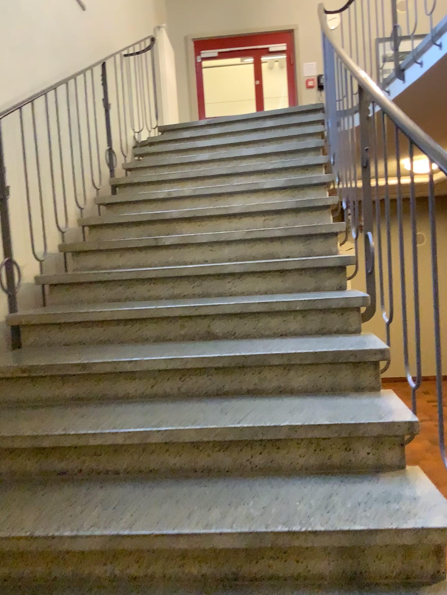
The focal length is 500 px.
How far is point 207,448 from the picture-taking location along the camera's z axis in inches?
62.6

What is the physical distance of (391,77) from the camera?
3742 millimetres

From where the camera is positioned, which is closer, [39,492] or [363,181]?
[39,492]

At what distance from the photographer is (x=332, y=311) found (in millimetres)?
2135

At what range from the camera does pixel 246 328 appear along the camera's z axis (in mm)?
2148

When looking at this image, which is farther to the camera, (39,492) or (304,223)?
(304,223)

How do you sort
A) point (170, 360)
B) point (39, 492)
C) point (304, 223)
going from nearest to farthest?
point (39, 492) < point (170, 360) < point (304, 223)

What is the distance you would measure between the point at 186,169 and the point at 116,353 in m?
2.09

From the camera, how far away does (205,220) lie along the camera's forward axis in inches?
117

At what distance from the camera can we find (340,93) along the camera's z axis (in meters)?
2.59

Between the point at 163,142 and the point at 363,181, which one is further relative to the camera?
the point at 163,142

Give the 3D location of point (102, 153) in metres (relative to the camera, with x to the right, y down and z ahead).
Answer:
(-0.87, -1.00, 3.61)

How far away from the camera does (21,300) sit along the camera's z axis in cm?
250

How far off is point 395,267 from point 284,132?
2.78 m

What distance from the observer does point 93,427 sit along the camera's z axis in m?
1.62

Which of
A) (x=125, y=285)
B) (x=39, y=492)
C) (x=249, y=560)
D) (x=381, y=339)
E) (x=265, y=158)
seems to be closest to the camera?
(x=249, y=560)

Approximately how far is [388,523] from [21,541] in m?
0.96

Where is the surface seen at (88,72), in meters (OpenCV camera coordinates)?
(-0.95, -1.55, 3.50)

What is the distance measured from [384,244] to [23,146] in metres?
2.04

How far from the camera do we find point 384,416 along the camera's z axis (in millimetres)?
1555

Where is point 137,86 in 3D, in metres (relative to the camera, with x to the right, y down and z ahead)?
(-0.79, -1.91, 4.61)

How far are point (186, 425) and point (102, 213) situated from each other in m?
2.14

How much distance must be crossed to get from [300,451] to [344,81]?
188 centimetres
